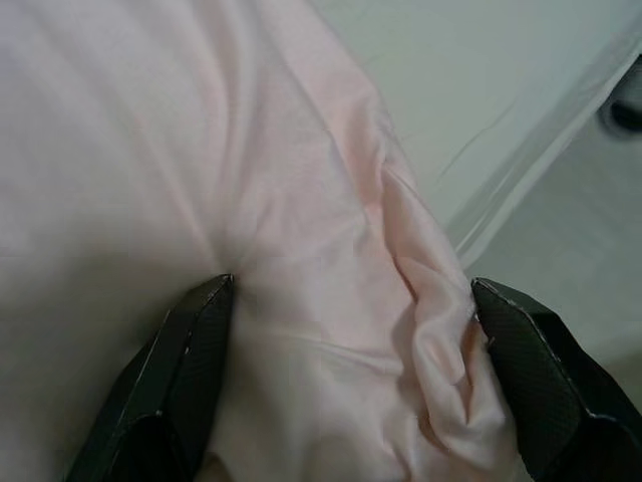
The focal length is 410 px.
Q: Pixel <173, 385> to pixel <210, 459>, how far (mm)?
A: ~26 millimeters.
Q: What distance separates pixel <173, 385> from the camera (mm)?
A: ~68 millimeters.
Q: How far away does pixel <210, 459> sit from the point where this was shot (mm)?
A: ~84 millimeters.
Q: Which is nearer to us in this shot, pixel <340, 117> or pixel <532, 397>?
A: Pixel <532, 397>.
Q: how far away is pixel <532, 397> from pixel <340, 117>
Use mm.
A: ~86 millimeters.
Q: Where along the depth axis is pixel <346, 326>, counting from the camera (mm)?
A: ~93 millimeters.
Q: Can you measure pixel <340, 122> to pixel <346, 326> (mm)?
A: ~61 millimeters.
